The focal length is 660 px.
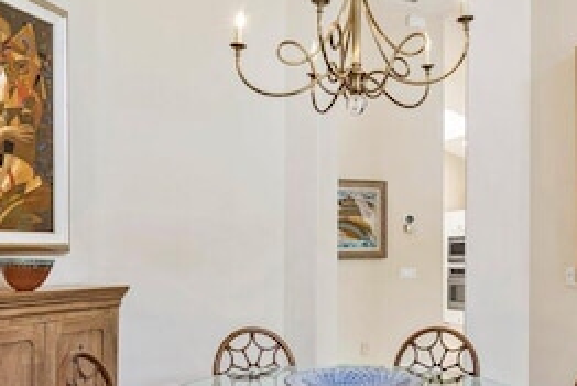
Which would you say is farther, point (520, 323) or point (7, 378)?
point (520, 323)

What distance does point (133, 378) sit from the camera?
3.94 metres

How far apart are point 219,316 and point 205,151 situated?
3.47ft

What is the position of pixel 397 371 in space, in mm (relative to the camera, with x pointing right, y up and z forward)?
(428, -699, 2478)

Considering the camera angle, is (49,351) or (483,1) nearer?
(49,351)

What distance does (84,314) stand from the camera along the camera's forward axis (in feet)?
11.0

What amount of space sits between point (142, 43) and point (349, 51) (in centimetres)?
194

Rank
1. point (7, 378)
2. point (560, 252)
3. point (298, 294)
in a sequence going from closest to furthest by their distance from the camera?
point (7, 378) → point (560, 252) → point (298, 294)

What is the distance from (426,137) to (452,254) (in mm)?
2483

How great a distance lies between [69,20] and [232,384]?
7.71 ft

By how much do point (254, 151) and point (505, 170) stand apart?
163cm

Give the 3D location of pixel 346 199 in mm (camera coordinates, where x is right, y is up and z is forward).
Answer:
(585, -86, 6424)

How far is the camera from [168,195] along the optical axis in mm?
4180

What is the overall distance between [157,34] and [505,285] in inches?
103

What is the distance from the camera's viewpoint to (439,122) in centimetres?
659

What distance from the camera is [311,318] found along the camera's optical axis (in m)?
4.19

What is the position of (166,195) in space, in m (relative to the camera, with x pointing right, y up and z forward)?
(-0.73, -0.03, 4.17)

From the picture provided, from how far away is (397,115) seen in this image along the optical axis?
664 cm

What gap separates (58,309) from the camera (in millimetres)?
3203

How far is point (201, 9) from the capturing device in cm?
442

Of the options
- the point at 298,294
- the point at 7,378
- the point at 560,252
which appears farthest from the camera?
the point at 298,294

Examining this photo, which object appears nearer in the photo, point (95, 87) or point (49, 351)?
point (49, 351)

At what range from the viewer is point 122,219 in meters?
4.04
